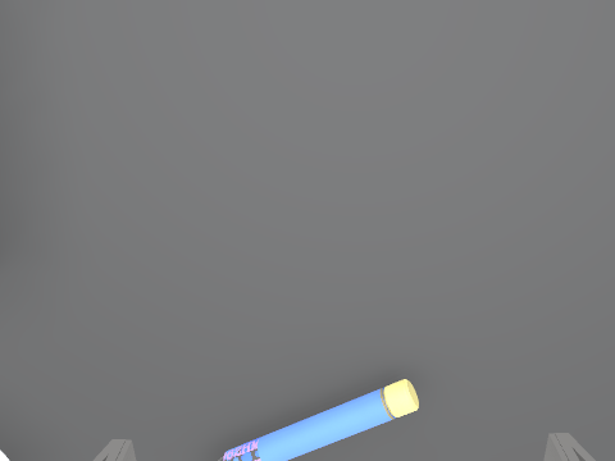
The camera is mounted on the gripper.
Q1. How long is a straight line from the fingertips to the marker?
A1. 88mm.

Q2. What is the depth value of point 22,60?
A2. 167mm.

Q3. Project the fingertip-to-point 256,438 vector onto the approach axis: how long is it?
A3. 81mm.

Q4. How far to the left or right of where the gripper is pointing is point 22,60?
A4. 100mm to the left.

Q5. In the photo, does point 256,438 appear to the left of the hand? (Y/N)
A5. Y.

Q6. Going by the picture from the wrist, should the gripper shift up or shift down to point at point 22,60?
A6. Up.

